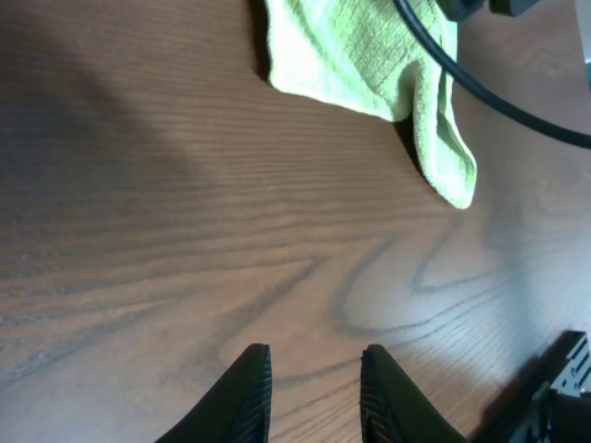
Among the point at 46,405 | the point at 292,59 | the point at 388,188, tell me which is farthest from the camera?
the point at 388,188

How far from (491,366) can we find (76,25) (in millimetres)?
442

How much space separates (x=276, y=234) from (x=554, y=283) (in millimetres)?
483

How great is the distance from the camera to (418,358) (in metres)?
0.324

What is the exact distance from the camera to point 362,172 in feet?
0.997

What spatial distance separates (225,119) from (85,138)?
7.6 centimetres

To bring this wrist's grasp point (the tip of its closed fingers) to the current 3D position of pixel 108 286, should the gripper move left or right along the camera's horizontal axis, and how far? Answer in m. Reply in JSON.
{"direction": "left", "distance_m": 0.087}

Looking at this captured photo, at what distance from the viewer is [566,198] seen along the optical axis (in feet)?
2.018

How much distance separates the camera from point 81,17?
18.9 cm

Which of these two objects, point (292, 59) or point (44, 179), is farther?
point (292, 59)

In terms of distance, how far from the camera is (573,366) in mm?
472

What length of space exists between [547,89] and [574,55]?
8.17 inches

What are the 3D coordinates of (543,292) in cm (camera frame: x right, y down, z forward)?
(32.8, 9.4, 51.2)

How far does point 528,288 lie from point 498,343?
0.355ft

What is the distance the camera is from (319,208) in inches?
10.69

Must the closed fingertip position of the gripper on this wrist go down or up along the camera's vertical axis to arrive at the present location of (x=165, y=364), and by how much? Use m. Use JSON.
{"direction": "down", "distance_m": 0.036}

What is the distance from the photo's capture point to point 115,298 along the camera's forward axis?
18.5cm

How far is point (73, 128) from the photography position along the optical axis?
0.181 m

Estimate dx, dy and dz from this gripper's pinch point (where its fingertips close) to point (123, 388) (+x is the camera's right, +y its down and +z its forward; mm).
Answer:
(-81, 42, 88)

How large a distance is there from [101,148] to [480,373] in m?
0.384

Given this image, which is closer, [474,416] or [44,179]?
[44,179]

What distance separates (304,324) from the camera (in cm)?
25.3

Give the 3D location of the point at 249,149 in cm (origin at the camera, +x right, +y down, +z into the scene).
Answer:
(-2.7, -4.3, 24.0)

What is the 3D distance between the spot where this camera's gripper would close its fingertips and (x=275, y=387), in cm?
15.4

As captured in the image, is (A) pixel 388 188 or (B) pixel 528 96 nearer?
(A) pixel 388 188

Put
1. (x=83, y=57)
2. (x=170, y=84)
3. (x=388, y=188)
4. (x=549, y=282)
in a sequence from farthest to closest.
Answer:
(x=549, y=282) > (x=388, y=188) > (x=170, y=84) > (x=83, y=57)

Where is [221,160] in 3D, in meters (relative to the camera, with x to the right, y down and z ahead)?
(-0.042, -0.034, 0.227)
